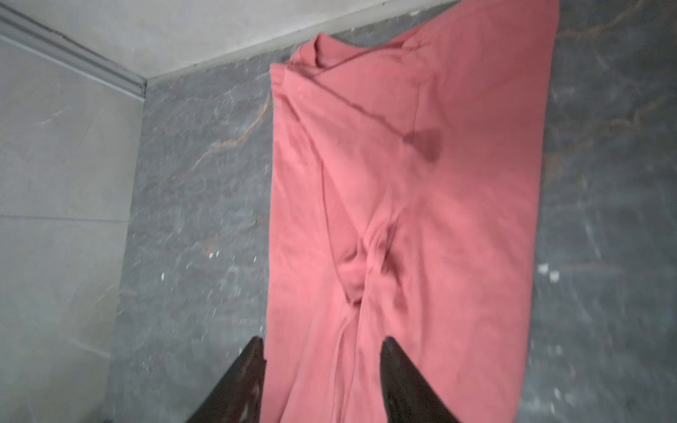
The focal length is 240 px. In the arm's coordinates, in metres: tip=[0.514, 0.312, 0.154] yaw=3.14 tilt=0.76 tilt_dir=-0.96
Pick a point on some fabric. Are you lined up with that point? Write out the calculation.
Fabric: pixel (407, 141)
Where the gripper would land if lowered straight down: (396, 289)
Gap right in the picture ≈ 0.017 m
Gap up in the picture ≈ 0.127 m
Picture right, in the arm's axes = (cos(yaw), sin(yaw)) = (cos(3.14), sin(3.14)) = (-1.000, 0.002)
Picture up, in the arm's axes = (-sin(yaw), cos(yaw)) = (-0.002, -1.000)
Move = gap right × picture right + gap up × picture up = 0.017 × (-1.000, 0.002) + 0.127 × (-0.002, -1.000) = (-0.017, -0.127) m
Target = tip + move = (0.514, 0.312) + (-0.017, -0.127) = (0.497, 0.185) m
Length of the move = √((-0.017)² + (-0.127)²) = 0.128 m
Lined up (within 0.02 m)? 0.128 ≥ 0.02, so no
